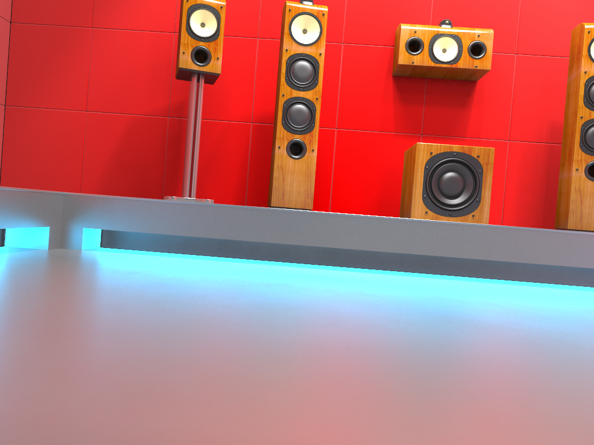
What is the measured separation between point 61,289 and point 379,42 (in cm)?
235

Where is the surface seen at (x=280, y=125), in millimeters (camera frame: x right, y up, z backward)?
(-79, 466, -2469)

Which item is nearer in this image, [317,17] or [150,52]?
[317,17]

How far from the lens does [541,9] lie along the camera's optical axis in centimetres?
296

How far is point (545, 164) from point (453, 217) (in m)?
0.96

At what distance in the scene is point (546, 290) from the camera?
83.9 inches

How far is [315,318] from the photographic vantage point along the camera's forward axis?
1181 millimetres

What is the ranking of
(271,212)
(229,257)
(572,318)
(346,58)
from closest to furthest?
(572,318) < (271,212) < (229,257) < (346,58)

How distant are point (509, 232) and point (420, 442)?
6.01ft

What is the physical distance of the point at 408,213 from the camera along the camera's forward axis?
246 centimetres

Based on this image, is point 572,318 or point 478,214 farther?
point 478,214

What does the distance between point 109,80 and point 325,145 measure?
1.35 meters

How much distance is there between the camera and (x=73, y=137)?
10.1 feet

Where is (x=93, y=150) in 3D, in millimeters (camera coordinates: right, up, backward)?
(-1219, 430, -3084)

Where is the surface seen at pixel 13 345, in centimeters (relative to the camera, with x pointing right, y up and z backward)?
(-44, -19, -79)

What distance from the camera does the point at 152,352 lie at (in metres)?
0.82

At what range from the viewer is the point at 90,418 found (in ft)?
1.81

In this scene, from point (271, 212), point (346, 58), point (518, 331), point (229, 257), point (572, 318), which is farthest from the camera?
point (346, 58)

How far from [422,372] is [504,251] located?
1.55 meters

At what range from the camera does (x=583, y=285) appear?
2391mm

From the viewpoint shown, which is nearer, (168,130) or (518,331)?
(518,331)

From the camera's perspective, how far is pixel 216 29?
2.51 meters

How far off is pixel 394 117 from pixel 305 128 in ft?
2.49
